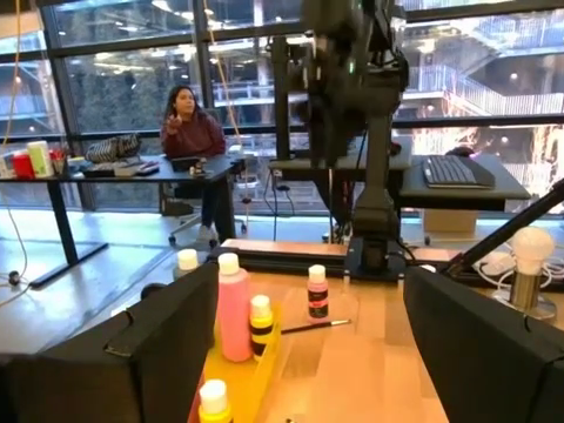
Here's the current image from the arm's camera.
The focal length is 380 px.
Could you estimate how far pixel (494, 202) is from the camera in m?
1.10
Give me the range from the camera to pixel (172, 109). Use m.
2.51
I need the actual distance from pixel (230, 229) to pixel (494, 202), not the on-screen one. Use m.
1.74
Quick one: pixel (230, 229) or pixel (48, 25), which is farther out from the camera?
pixel (48, 25)
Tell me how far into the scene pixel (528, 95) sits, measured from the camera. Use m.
3.10
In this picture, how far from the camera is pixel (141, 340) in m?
0.06
